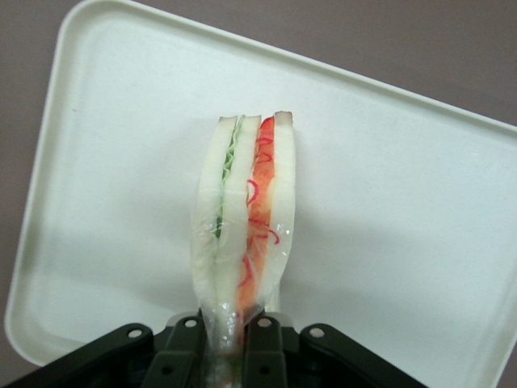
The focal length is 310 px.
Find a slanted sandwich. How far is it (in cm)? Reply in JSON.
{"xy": [243, 220], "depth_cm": 14.4}
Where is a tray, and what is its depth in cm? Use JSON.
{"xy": [402, 260], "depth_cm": 24.5}
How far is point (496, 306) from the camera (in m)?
0.256
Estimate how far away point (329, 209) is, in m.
0.234
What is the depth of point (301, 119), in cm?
22.4
